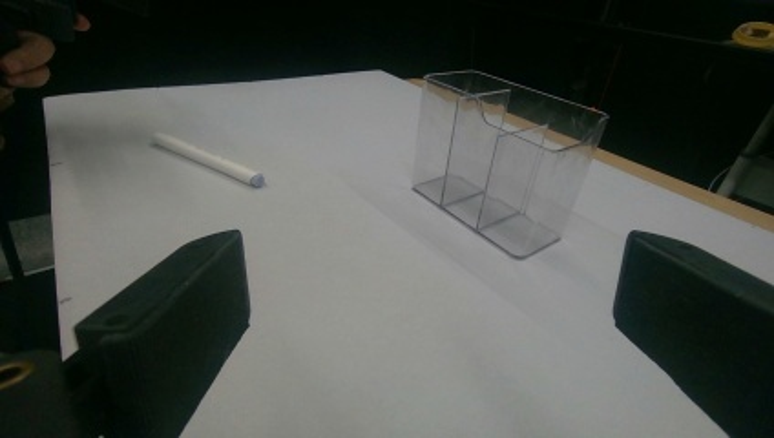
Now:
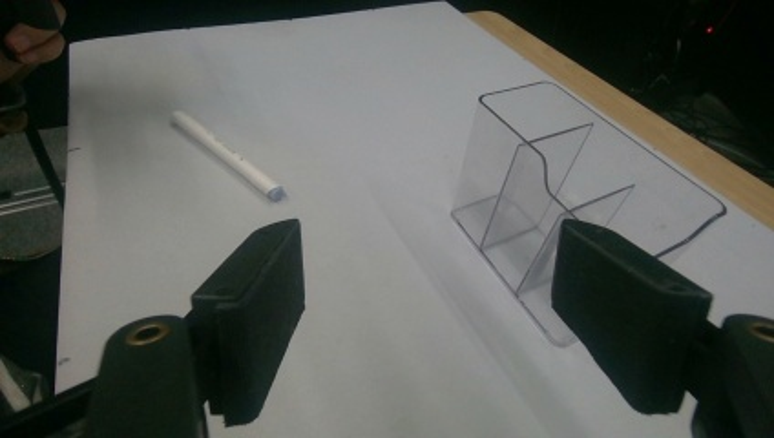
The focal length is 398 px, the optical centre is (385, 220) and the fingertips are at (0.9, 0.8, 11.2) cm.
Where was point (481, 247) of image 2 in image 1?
[441, 205]
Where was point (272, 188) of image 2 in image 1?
[254, 176]
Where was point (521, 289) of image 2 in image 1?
[479, 228]
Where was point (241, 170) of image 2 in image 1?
[222, 168]
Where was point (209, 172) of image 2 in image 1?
[190, 173]
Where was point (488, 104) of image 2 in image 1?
[431, 85]
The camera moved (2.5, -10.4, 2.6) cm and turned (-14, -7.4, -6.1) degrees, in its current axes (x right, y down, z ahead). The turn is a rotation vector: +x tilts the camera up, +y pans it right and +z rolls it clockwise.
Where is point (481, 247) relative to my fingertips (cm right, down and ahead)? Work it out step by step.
Match in image 1: (441, 205)
Lens distortion: small
Corrected for the turn = (441, 205) rotated by (14, 7.4, 6.1) degrees = (505, 112)
Shift in y = 112 - 247 = -135 px
Pixels from centre = 112 - 220 = -108 px
Depth = (focal length * move down - pixels from centre * move ahead) / shift = (398 * (-10.4) - (-108) * 2.6) / (-135) = (-4139.2 - (-280.8)) / (-135) = -3858.4 / (-135) = 28.6 cm
Right of the camera = (x - centre x) * depth / focal length = (481 - 385) * 28.6 / 398 = 6.9 cm
Down from the camera = (y - centre y) * depth / focal length = (247 - 220) * 28.6 / 398 = 1.9 cm
From the fingertips = (right, down, depth) - fingertips = (6.9, 1.9, 28.6) - (0.9, 0.8, 11.2) = (6.0, 1.1, 17.4) cm
Would closing now pinch that exact spot? no
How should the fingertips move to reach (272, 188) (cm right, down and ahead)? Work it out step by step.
Match in image 1: (254, 176)
Lens distortion: small
Corrected for the turn = (254, 176) rotated by (14, 7.4, 6.1) degrees = (314, 64)
Shift in y = 64 - 188 = -124 px
Pixels from centre = 64 - 220 = -156 px
Depth = (focal length * move down - pixels from centre * move ahead) / shift = (398 * (-10.4) - (-156) * 2.6) / (-124) = (-4139.2 - (-405.6)) / (-124) = -3733.6 / (-124) = 30.1 cm
Right of the camera = (x - centre x) * depth / focal length = (272 - 385) * 30.1 / 398 = -8.5 cm
Down from the camera = (y - centre y) * depth / focal length = (188 - 220) * 30.1 / 398 = -2.4 cm
From the fingertips = (right, down, depth) - fingertips = (-8.5, -2.4, 30.1) - (0.9, 0.8, 11.2) = (-9.4, -3.2, 18.9) cm
Would closing now pinch that exact spot? no
